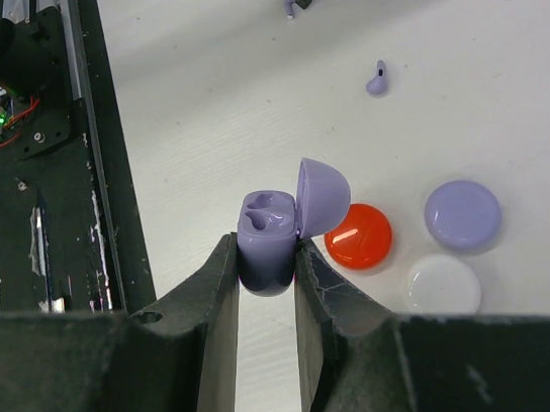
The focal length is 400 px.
Q1. What's the z-distance of the spot at (302, 241) from the camera? Tell me briefly.
A1. Estimated at 13.1 centimeters.

Q2. Straight-line distance, the spot at (315, 146) to the lilac case @ (266, 224)? Tell me briefly.
A2. Estimated: 20.8 centimeters.

Q3. So how far away from us is the lilac case @ (266, 224) in this picture? Answer in a sentence.
A3. The depth is 13.5 centimeters.

